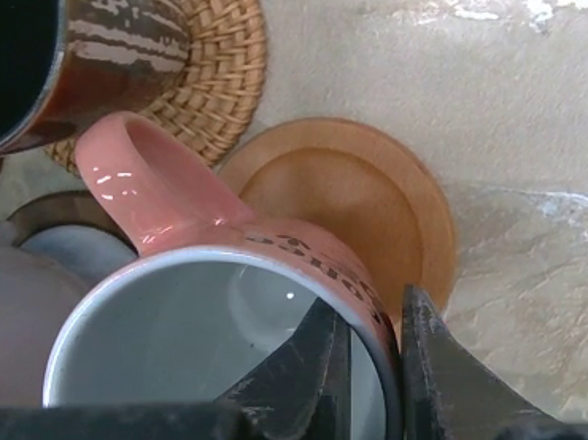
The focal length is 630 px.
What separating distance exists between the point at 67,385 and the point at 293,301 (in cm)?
5.9

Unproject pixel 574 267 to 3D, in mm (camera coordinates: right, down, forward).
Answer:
(92, 16, 194)

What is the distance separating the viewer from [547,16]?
182 mm

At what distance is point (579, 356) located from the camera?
0.655ft

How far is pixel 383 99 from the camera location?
0.666 ft

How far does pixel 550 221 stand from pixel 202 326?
113mm

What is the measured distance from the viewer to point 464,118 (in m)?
0.20

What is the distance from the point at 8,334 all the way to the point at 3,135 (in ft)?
0.17

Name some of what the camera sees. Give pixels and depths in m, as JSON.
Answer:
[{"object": "pink-handled cup", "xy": [205, 329], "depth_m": 0.165}, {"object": "smooth tan coaster", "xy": [340, 194], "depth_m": 0.208}]

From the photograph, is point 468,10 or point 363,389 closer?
point 363,389

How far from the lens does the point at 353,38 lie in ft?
0.66

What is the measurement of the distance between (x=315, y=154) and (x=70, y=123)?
80 mm

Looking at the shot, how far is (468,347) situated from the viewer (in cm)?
21.1

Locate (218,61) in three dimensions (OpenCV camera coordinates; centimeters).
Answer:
(-2.4, -5.2, 21.2)

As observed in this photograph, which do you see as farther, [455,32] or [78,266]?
[78,266]

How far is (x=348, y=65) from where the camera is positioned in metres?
0.20

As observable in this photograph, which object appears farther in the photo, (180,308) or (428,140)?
(428,140)

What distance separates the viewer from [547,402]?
20.7 centimetres
